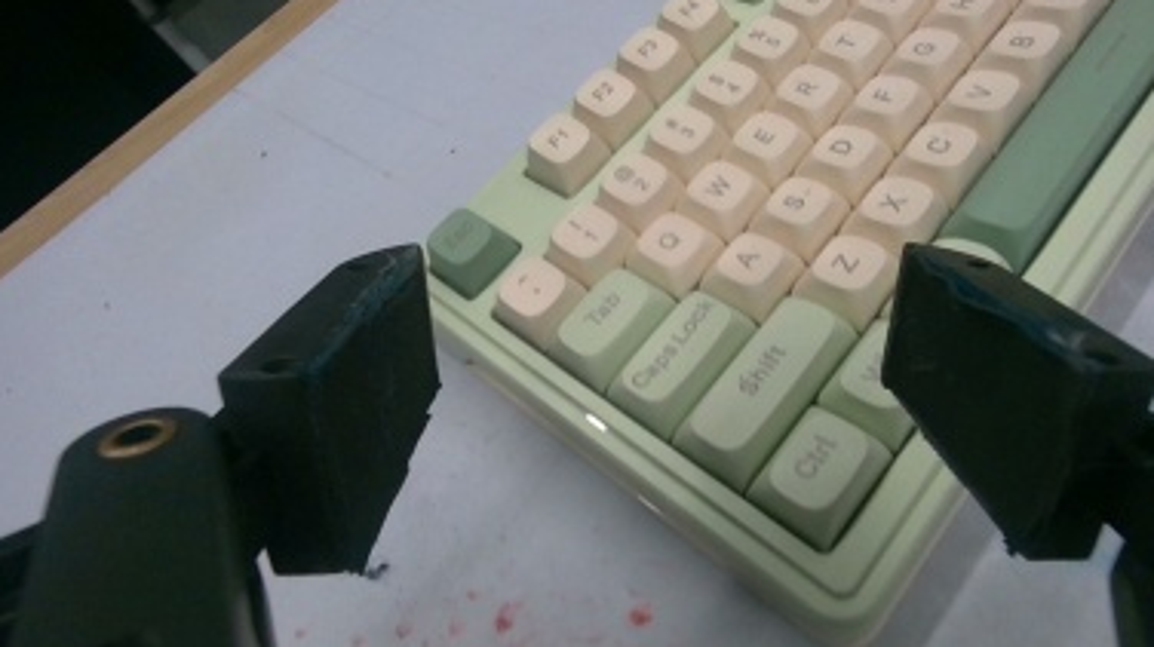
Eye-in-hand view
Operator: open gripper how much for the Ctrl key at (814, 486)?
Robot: Best guess: 16 mm.
